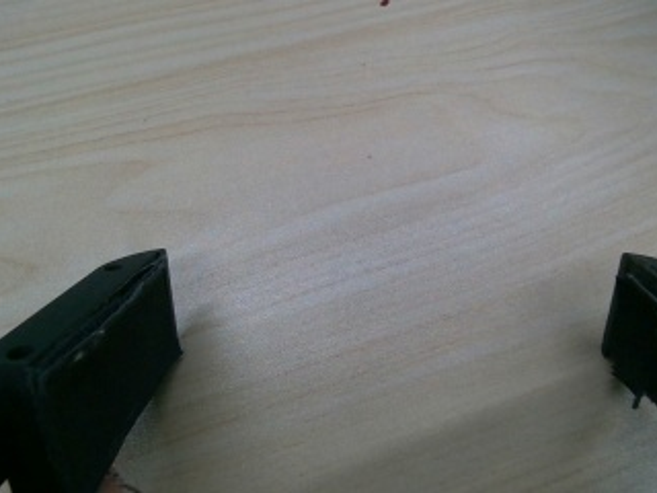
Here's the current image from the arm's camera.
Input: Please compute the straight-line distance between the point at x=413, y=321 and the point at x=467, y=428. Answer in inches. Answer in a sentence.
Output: The actual distance between the point at x=413, y=321 and the point at x=467, y=428 is close to 1.0 inches.
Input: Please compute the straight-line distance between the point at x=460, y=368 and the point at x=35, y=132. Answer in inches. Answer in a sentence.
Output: The actual distance between the point at x=460, y=368 and the point at x=35, y=132 is close to 5.4 inches.
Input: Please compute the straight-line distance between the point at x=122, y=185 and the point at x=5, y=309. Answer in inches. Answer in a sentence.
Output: The actual distance between the point at x=122, y=185 and the point at x=5, y=309 is close to 1.6 inches.
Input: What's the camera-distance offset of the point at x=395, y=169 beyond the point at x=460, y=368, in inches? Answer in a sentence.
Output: Subtracting the depth of the point at x=460, y=368 from that of the point at x=395, y=169 gives 0.9 inches.
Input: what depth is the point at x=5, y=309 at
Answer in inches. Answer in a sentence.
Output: Measured from the camera, the point at x=5, y=309 is 4.4 inches away.
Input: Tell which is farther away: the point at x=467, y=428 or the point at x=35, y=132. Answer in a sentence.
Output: Seen from the camera, of the point at x=467, y=428 and the point at x=35, y=132 the further one is the point at x=35, y=132.
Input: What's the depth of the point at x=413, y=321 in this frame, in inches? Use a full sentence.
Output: The distance from the camera to the point at x=413, y=321 comes out to 4.2 inches.
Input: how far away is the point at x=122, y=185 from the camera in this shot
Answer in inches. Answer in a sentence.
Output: The camera is separated from the point at x=122, y=185 by 5.0 inches.
